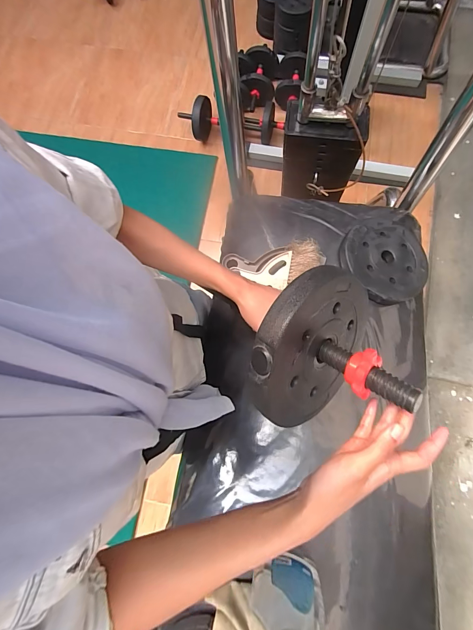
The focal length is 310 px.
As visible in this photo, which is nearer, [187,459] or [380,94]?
[187,459]

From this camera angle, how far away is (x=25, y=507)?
0.174 metres

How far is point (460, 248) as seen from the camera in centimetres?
114.9

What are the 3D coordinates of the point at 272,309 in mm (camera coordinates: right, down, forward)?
(37, -11, 298)

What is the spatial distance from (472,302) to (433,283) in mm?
156

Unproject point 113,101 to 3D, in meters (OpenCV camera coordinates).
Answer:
(-0.594, -1.059, 1.386)

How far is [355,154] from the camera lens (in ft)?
2.355

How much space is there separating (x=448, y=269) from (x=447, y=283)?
2.32 inches

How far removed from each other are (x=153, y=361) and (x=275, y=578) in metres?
0.400

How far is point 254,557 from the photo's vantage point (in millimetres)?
308

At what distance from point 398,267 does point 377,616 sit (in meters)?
0.559

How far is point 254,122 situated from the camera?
47.65 inches

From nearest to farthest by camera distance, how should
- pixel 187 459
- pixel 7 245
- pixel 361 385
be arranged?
pixel 7 245, pixel 361 385, pixel 187 459

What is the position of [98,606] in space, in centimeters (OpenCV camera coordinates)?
(-10.8, 22.8, 31.8)

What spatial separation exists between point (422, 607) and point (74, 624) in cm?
52.8

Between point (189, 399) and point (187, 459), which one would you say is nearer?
point (189, 399)

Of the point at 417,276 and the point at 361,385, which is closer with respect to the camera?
the point at 361,385

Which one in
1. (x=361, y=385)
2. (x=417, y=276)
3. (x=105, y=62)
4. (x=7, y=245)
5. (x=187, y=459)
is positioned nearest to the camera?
(x=7, y=245)

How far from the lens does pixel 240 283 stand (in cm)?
39.3

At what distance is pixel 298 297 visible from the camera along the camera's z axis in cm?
29.0

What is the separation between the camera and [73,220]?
18.1 cm

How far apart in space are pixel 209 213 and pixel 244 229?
0.728 meters

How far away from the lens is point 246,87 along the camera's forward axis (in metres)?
1.199
